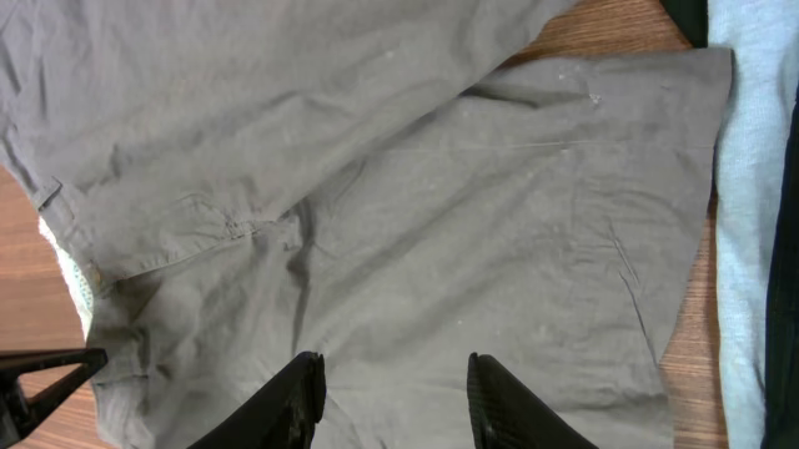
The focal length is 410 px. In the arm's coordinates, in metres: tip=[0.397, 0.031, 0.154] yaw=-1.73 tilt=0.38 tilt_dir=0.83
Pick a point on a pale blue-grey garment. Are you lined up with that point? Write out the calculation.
Pale blue-grey garment: pixel (753, 24)
Going straight down, the gripper lands at: (481, 224)
Gap right in the image ≈ 0.113 m
Gap up in the image ≈ 0.101 m
Image right, in the arm's axes = (cos(yaw), sin(yaw)) = (cos(-1.73), sin(-1.73)) = (-0.159, -0.987)
Image up, in the arm's axes = (-sin(yaw), cos(yaw)) = (0.987, -0.159)
Move = gap right × image right + gap up × image up = 0.113 × (-0.159, -0.987) + 0.101 × (0.987, -0.159) = (0.082, -0.128) m
Target = tip + move = (0.397, 0.031) + (0.082, -0.128) = (0.479, -0.097) m
Distance to move = √(0.082² + (-0.128)²) = 0.152 m
Lined up (within 0.02 m)? 0.152 ≥ 0.02, so no
